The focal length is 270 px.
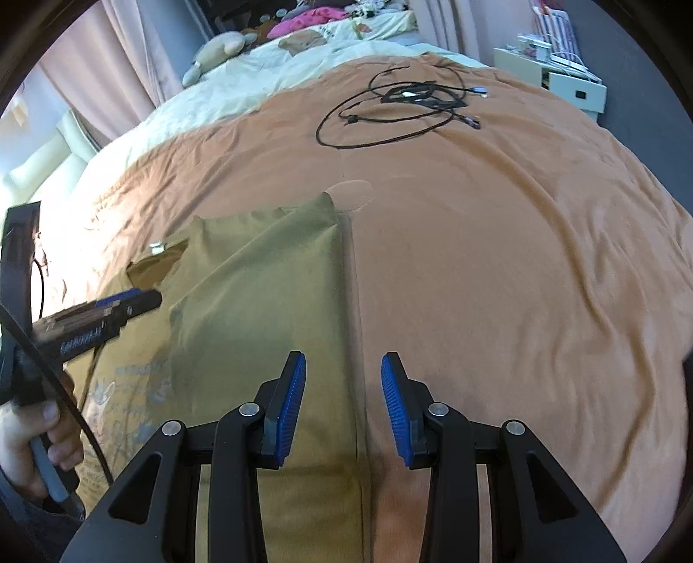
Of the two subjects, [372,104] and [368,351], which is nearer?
[368,351]

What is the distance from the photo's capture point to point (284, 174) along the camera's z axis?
0.330 meters

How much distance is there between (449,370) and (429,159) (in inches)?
8.98

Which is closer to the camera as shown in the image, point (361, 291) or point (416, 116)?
point (361, 291)

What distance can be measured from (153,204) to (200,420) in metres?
0.525

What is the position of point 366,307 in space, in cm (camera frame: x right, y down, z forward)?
(1.3, 0.9, 18.8)

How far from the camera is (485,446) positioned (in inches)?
2.52

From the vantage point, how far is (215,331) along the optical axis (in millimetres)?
220

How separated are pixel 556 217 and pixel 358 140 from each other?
0.863 feet

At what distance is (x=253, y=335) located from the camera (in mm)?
204

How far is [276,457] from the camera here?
64mm

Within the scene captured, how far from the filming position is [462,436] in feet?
0.209

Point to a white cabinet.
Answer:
[563,82]

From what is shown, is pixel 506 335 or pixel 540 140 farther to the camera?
pixel 540 140

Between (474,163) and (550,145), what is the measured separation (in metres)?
0.126

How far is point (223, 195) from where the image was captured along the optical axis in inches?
14.03

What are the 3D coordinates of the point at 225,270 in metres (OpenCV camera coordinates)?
(-0.122, -0.024, 0.251)

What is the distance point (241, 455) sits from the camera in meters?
0.057
